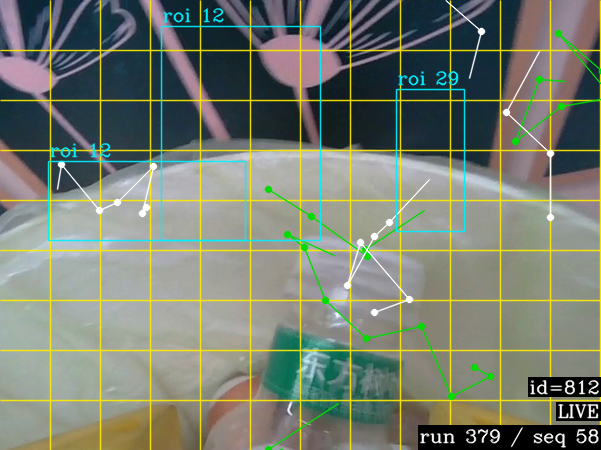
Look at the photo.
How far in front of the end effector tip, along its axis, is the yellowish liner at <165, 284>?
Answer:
0.074 m
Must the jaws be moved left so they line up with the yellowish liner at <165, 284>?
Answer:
Yes
